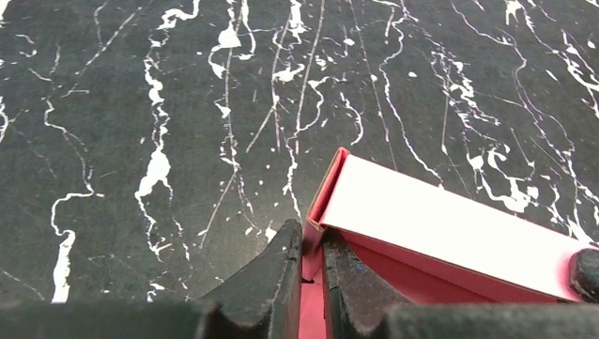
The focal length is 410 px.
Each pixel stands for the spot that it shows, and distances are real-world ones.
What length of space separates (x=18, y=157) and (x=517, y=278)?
0.226 meters

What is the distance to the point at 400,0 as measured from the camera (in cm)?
31.1

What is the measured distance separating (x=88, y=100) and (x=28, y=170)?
0.165ft

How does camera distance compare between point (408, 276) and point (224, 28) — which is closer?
point (408, 276)

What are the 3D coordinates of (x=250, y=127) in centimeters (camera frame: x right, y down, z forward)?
(-2.7, -2.3, 22.9)

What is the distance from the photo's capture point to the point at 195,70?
251 mm

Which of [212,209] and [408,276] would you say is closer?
[408,276]

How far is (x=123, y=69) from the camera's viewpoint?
0.812ft

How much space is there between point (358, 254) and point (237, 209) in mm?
98

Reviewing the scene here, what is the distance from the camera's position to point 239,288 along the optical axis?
0.283 ft

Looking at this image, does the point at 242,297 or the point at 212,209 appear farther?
the point at 212,209

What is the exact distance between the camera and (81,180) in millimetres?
202

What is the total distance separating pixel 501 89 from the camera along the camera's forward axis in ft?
0.863

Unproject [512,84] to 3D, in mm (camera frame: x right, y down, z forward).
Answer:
(143, -57, 267)

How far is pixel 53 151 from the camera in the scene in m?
0.211

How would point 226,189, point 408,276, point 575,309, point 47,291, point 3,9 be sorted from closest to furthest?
point 575,309, point 408,276, point 47,291, point 226,189, point 3,9

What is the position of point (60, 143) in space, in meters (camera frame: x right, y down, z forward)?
(-0.123, -0.013, 0.214)

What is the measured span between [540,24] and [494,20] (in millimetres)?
38

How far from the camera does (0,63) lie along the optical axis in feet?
0.796

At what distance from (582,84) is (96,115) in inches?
12.26

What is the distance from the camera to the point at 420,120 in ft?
0.792

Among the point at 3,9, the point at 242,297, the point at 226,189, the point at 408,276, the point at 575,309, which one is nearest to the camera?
the point at 575,309

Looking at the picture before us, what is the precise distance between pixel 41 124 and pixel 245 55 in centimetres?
12.0
